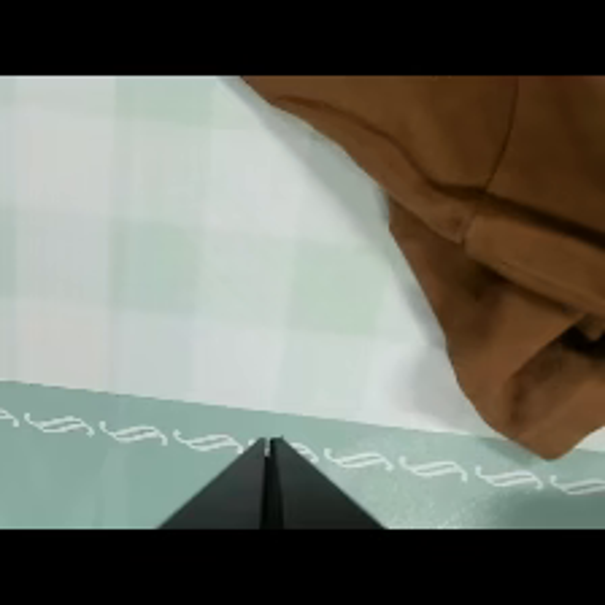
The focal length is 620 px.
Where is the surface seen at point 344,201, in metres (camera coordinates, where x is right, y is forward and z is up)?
(0.034, 0.255, 0.056)

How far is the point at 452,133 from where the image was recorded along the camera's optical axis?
23.8cm

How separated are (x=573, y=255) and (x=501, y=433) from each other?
81mm

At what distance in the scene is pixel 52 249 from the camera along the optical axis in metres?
0.266

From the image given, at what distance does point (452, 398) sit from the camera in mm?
279

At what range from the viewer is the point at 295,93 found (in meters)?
0.234

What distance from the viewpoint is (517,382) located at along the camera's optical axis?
0.865 feet

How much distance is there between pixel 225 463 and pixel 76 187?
0.460ft

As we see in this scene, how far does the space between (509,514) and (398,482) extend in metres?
0.055

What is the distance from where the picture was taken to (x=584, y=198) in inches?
9.61

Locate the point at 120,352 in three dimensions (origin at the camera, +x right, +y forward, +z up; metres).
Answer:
(-0.064, 0.278, -0.007)

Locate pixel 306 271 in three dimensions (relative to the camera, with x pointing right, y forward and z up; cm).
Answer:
(1.9, 26.5, 2.8)

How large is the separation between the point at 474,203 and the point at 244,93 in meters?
0.100

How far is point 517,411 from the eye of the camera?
0.264 metres

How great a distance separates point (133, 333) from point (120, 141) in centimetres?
8.1

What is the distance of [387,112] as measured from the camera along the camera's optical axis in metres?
0.235

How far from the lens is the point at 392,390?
0.916 ft

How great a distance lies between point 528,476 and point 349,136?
176 mm
